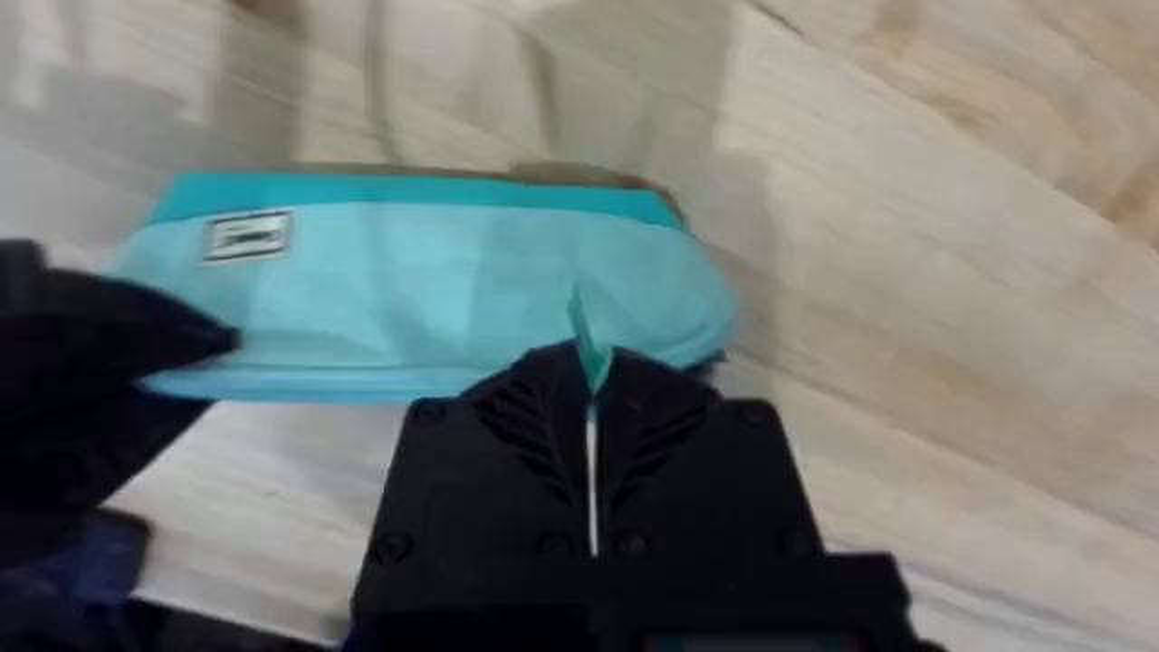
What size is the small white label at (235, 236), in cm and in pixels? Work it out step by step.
Real size ≈ 3.2 cm
Opposite edges: (206, 240), (291, 230)
Size in pixels = sqrt((291 - 206)^2 + (240 - 230)^2) = 86 px
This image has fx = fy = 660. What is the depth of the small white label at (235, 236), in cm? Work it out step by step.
Depth = focal length * real size / size in pixels = 660 * 3.2 / 86 = 24.6 cm
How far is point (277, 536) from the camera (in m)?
0.386
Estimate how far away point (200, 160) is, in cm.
27.5
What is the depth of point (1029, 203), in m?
0.295
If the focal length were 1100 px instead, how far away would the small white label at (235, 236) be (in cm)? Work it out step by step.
Depth = focal length * real size / size in pixels = 1100 * 3.2 / 86 = 40.9 cm
